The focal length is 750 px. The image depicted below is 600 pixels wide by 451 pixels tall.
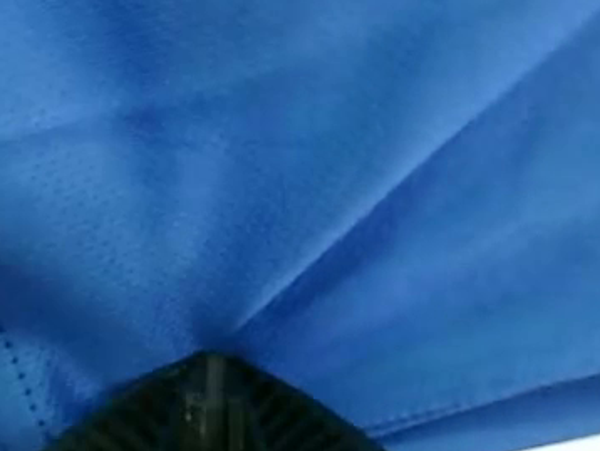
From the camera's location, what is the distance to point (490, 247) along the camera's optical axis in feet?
0.386

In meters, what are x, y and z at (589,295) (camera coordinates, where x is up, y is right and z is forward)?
(-0.011, 0.046, 0.123)

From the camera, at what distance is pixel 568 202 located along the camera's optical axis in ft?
0.385

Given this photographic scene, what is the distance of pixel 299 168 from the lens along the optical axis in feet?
0.345

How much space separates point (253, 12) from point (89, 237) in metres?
0.036

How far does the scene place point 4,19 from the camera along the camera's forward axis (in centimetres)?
9.2

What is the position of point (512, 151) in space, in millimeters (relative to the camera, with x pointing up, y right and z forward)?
(11, 31, 113)

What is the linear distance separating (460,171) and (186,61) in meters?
0.043

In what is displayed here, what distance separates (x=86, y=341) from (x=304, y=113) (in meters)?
0.046

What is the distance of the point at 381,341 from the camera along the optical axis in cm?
12.1

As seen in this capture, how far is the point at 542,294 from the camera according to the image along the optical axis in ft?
0.402

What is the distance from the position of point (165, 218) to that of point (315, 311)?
28mm

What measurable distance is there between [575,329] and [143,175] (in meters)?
0.073

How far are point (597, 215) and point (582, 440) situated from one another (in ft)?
0.119

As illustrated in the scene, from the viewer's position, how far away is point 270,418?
0.341 feet

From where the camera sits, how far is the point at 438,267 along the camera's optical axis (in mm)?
117

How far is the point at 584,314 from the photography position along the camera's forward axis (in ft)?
0.405

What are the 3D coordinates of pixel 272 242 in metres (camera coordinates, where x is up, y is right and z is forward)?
(-0.002, -0.004, 0.109)
